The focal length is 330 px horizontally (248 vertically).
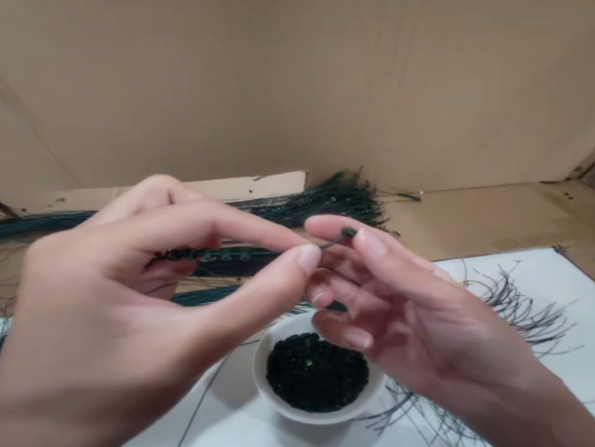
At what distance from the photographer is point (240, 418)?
0.289 meters

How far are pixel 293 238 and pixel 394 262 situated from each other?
45mm

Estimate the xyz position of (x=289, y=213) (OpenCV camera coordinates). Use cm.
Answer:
(-1.1, -1.8, 45.7)

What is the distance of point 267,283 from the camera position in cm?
10.3

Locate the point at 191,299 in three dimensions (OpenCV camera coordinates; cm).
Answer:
(-12.6, 12.1, 39.1)

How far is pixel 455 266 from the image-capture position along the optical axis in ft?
1.416

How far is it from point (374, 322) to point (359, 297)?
18 mm

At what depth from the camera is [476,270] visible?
424 mm

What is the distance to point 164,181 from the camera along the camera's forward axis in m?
0.127

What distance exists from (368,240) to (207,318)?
7.1 centimetres

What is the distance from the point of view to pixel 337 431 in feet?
0.921

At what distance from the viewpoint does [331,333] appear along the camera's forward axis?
14.6cm

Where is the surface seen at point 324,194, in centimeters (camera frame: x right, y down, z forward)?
(3.9, -5.3, 45.4)

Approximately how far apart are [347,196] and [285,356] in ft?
0.930

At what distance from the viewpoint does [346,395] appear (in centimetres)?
28.3

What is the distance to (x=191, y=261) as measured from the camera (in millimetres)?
129

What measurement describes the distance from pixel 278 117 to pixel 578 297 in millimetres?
469
